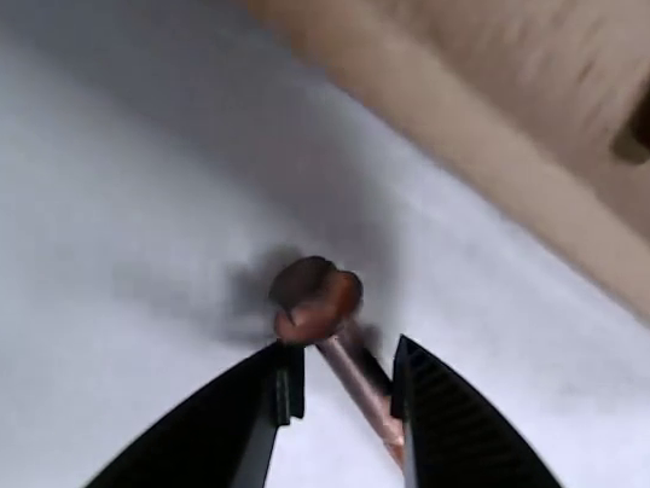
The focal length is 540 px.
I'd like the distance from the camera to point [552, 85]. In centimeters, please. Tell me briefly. Point [552, 85] has a depth from the camera of 11.6 cm.
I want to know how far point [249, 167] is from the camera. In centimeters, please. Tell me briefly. Point [249, 167] appears at a camera distance of 11.5 cm.
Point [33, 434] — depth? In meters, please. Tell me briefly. Point [33, 434] has a depth from the camera of 0.126 m.
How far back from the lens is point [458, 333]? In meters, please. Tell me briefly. Relative to the camera, point [458, 333] sits at a depth of 0.137 m.
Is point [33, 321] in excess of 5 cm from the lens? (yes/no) Yes.
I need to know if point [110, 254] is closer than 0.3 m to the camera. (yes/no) Yes.
